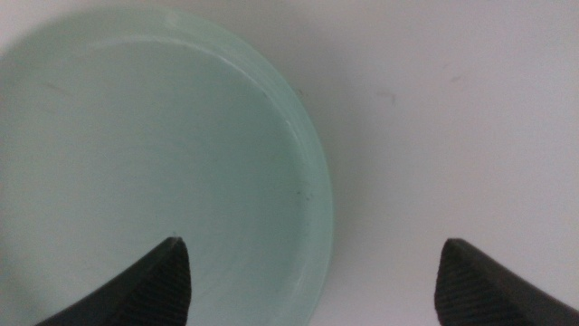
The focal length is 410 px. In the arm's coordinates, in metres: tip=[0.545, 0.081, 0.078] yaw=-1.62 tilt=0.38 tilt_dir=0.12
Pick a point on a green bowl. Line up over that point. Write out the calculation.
Green bowl: pixel (159, 143)
Where the gripper would land: (312, 235)
Error right in the picture ~ -0.075 m
Error up in the picture ~ 0.044 m
Picture right, in the arm's axes = (cos(yaw), sin(yaw)) = (cos(-1.62), sin(-1.62)) = (-0.049, -0.999)
Picture up, in the arm's axes = (-sin(yaw), cos(yaw)) = (0.999, -0.049)
Move = error right * picture right + error up * picture up = -0.075 * (-0.049, -0.999) + 0.044 * (0.999, -0.049) = (0.048, 0.073) m
New position = tip + move = (0.545, 0.081) + (0.048, 0.073) = (0.593, 0.154) m
Length of the move = sqrt(0.048**2 + 0.073**2) = 0.087 m
Lined up to begin with (within 0.02 m)? 0.087 >= 0.02, so no
